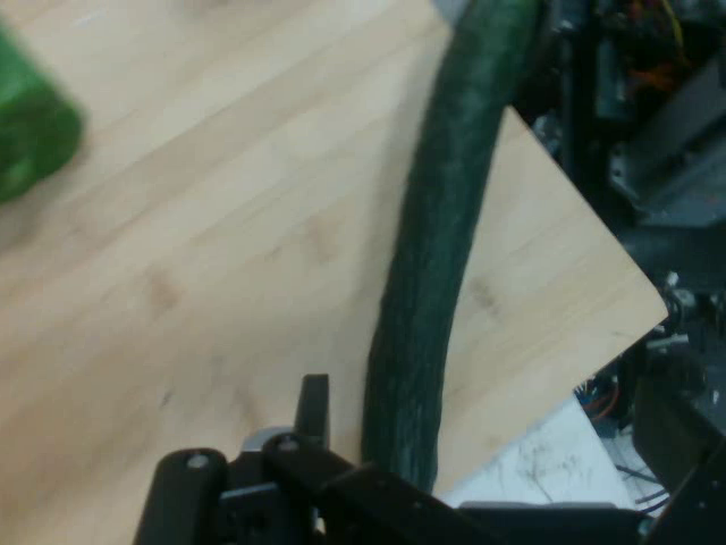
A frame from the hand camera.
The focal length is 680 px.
direct distance the surface at (23, 302)–the surface at (336, 109) = 7 in
direct distance the surface at (229, 179)–the surface at (471, 26) = 6 in
direct distance the surface at (149, 302)–the surface at (296, 309) = 3 in
